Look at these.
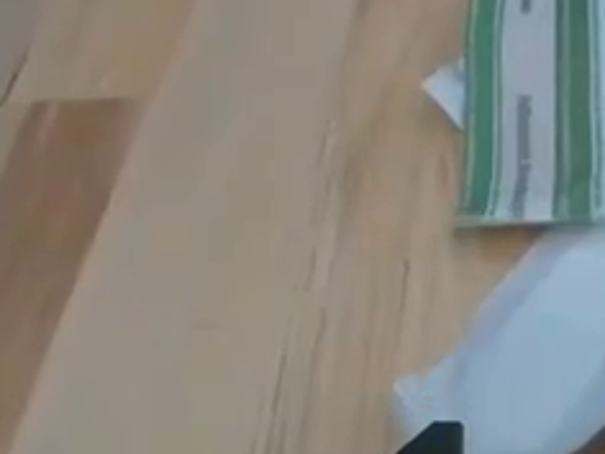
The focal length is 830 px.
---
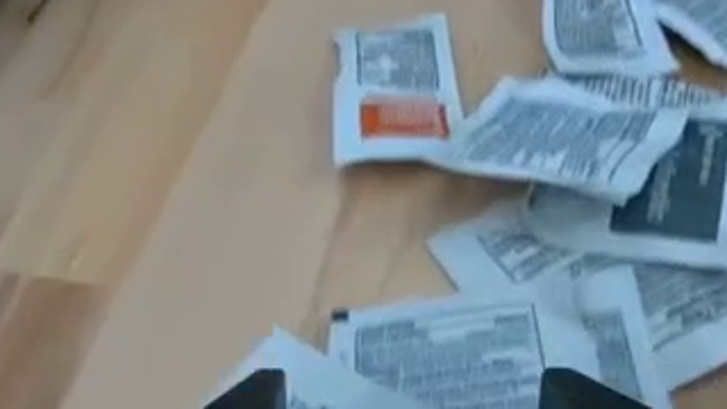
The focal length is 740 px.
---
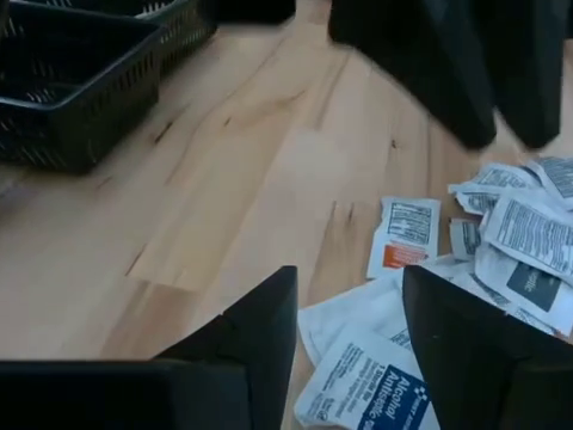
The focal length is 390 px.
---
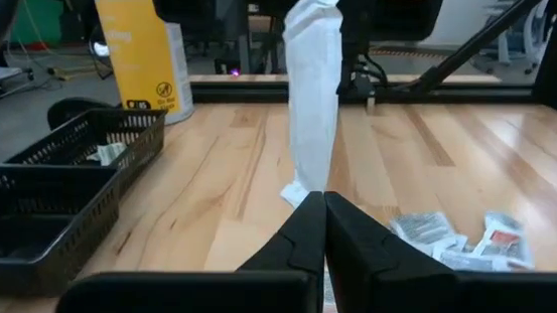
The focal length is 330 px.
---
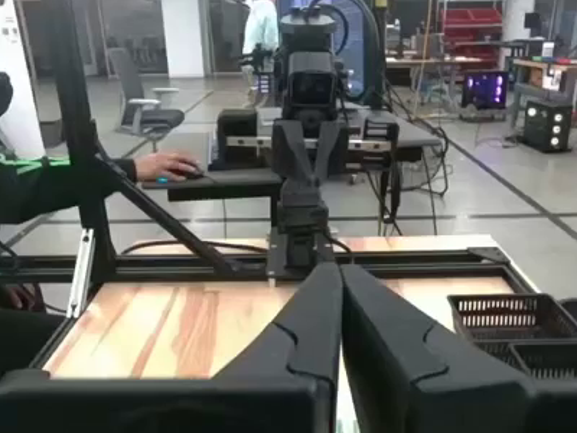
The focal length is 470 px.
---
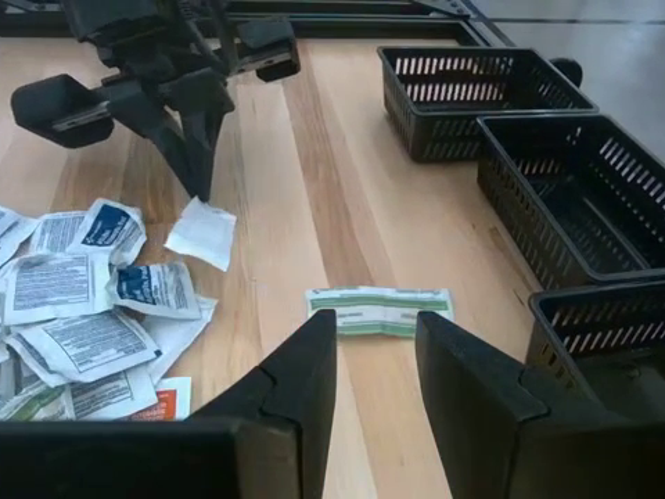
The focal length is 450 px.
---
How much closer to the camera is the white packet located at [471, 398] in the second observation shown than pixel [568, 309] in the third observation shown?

2.9 centimetres

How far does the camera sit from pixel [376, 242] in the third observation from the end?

Approx. 6.9 centimetres

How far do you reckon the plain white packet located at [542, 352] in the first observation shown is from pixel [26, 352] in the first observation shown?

Approx. 9.6 centimetres

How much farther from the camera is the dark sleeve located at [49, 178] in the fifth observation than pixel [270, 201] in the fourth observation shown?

44.3 centimetres

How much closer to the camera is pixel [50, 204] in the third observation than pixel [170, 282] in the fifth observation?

60.9 centimetres

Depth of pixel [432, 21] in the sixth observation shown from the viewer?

Approx. 53.8 centimetres

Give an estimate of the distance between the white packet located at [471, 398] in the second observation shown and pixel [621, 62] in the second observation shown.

Approx. 10.7 centimetres

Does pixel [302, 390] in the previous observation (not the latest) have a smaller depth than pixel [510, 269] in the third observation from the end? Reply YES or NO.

YES

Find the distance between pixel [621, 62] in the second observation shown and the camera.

Approx. 19.5 centimetres

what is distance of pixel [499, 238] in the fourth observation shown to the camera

Approx. 26.9 centimetres

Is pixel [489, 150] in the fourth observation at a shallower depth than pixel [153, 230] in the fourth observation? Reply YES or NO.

NO

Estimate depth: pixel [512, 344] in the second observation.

Approx. 13.5 centimetres

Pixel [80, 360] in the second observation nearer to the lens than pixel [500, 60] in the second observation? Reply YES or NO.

YES

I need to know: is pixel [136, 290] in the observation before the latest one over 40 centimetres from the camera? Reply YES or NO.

YES

